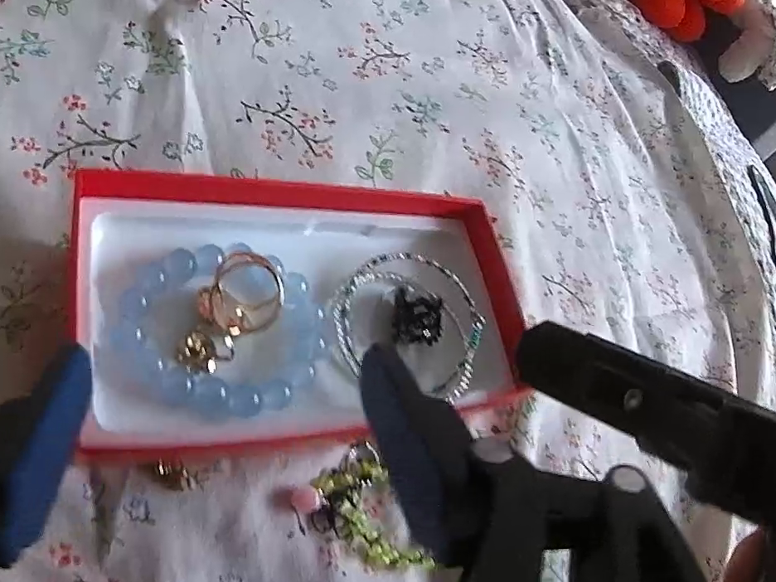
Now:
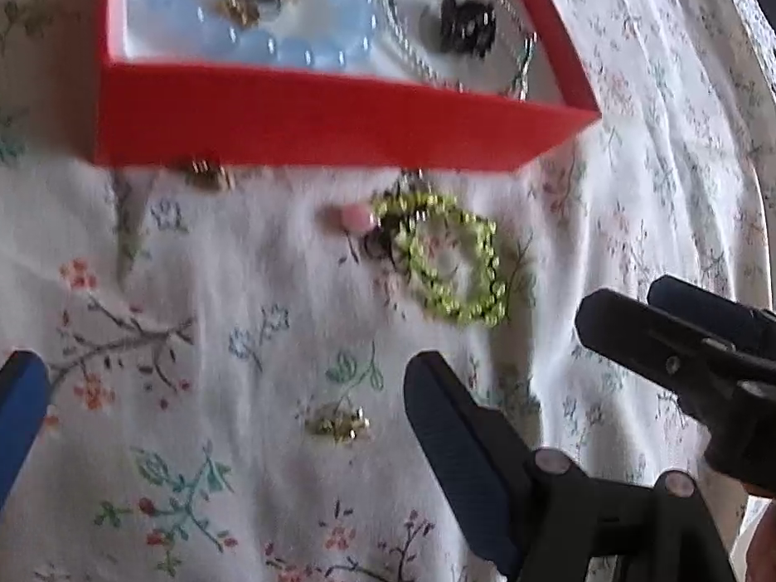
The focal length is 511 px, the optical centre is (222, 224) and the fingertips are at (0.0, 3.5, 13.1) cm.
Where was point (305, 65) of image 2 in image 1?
[253, 408]
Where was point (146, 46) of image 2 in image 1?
[112, 395]
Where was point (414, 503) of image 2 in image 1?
out of view
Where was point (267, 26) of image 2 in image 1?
[221, 370]
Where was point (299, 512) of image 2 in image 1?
out of view
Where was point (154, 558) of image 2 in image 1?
out of view
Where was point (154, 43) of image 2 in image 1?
[120, 390]
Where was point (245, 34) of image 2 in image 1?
[200, 383]
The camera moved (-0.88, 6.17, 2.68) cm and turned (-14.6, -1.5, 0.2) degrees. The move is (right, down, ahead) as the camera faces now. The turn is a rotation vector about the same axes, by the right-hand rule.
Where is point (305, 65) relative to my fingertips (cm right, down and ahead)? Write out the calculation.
In image 1: (253, 408)
Lens distortion: too large to triangulate
Depth by eye ~ 13.7 cm
Right of the camera ~ 2.3 cm
Down from the camera ~ -4.5 cm
From the fingertips = (right, down, depth) - fingertips = (2.3, -4.5, 13.7) - (0.0, 3.5, 13.1) = (2.3, -8.0, 0.6) cm
If I closed now, would that point be between the fingertips? no
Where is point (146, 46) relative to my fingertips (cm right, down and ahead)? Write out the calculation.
In image 1: (112, 395)
Lens distortion: too large to triangulate
Depth by eye ~ 12.8 cm
Right of the camera ~ -2.0 cm
Down from the camera ~ -4.7 cm
From the fingertips = (right, down, depth) - fingertips = (-2.0, -4.7, 12.8) - (0.0, 3.5, 13.1) = (-2.0, -8.2, -0.3) cm
If I closed now, would that point be between the fingertips? no
